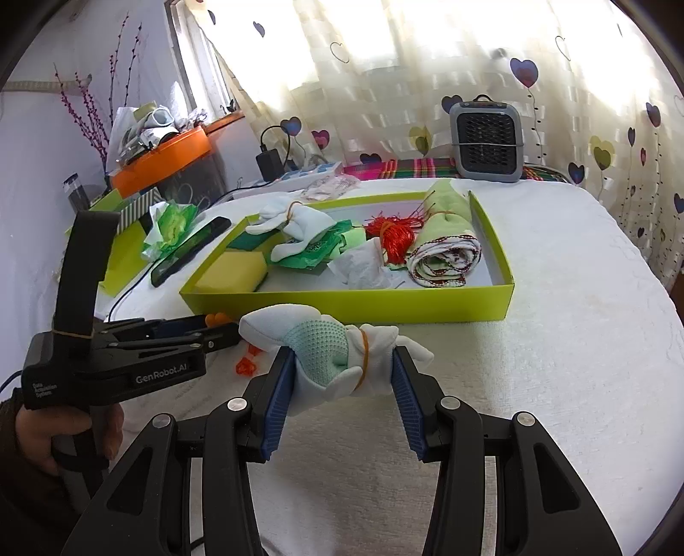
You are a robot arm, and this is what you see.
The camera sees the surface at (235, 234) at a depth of 31 centimeters.
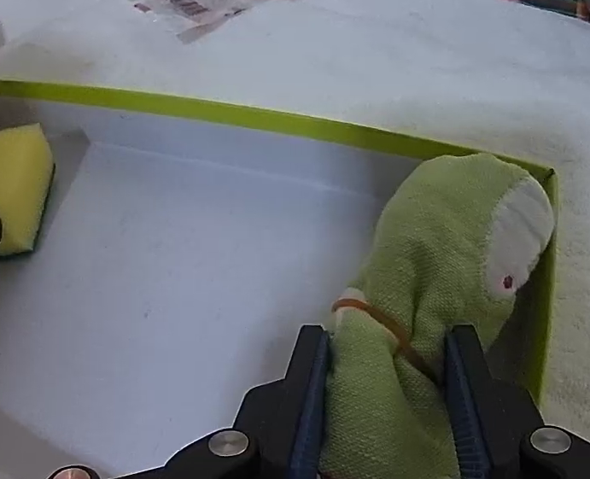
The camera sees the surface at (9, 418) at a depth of 16 centimeters.
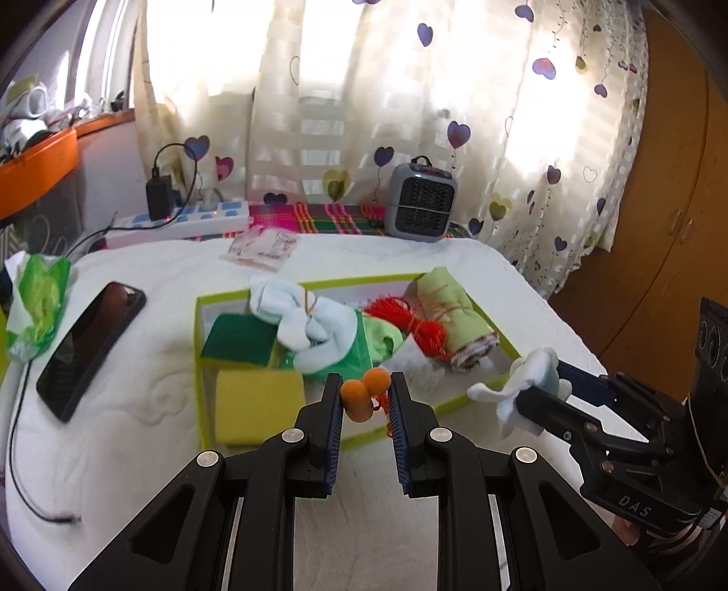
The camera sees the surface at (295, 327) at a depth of 20 centimeters.
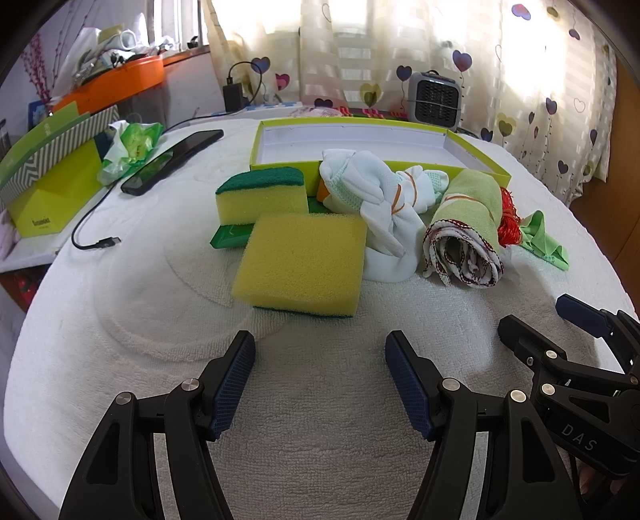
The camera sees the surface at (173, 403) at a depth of 6 centimeters.
